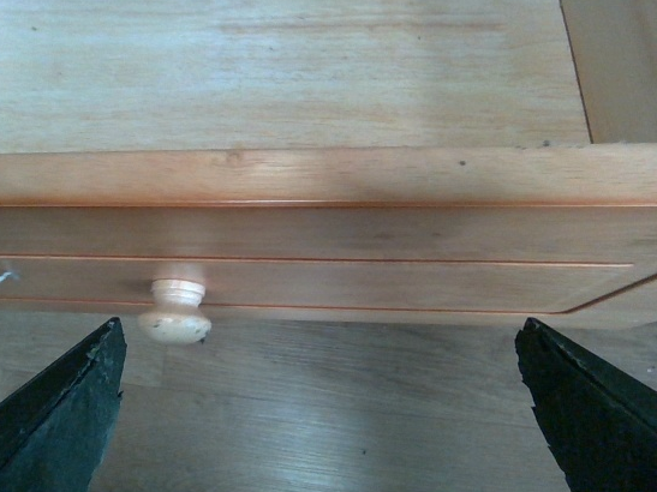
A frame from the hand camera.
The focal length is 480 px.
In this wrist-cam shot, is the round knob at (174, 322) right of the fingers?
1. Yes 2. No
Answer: 2
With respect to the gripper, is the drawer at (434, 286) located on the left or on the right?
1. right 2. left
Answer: 1
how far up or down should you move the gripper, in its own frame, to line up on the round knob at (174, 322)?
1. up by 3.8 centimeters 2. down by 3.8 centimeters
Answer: 2
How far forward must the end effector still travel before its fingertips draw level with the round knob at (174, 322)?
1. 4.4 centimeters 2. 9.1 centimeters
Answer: 1
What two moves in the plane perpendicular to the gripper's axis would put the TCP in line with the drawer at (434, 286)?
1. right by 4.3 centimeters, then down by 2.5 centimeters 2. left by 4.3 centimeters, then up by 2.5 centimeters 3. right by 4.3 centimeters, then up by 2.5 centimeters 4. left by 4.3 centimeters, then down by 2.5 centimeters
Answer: 1
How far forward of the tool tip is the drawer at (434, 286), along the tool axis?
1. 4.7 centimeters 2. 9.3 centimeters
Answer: 1
